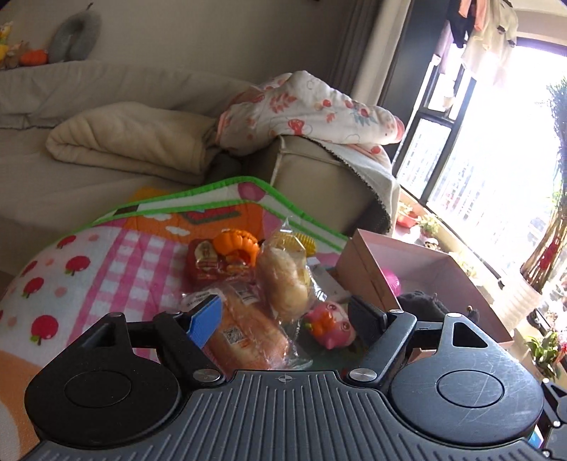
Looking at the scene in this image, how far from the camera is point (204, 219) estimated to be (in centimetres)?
36.0

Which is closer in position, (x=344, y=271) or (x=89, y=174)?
(x=344, y=271)

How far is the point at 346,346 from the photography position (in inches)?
9.84

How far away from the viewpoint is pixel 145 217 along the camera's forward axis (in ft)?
1.035

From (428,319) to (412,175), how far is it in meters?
3.083

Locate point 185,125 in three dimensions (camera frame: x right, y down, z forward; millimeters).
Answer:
(-256, -280, 610)

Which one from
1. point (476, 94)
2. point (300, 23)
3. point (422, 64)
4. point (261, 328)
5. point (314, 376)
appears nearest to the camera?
point (314, 376)

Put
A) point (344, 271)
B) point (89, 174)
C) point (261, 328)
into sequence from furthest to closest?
point (89, 174), point (344, 271), point (261, 328)

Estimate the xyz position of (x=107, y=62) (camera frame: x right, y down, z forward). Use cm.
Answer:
(-70.6, -68.7, 71.1)

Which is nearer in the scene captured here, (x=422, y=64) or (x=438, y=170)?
(x=422, y=64)

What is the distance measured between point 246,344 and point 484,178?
8.649 ft

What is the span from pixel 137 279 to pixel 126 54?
3.800ft

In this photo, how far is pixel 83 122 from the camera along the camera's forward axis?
1.511 ft

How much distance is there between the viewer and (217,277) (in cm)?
25.9

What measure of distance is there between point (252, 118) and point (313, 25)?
877mm

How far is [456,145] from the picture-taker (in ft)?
7.282

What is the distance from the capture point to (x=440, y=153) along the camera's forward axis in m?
2.384

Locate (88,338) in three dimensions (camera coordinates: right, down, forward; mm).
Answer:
(-67, 35, 67)

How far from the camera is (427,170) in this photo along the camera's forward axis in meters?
2.613

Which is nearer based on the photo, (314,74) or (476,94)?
(314,74)

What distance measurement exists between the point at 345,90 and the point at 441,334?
0.848 metres

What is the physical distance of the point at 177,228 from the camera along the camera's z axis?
1.062ft

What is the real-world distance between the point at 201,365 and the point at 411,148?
3.427 metres
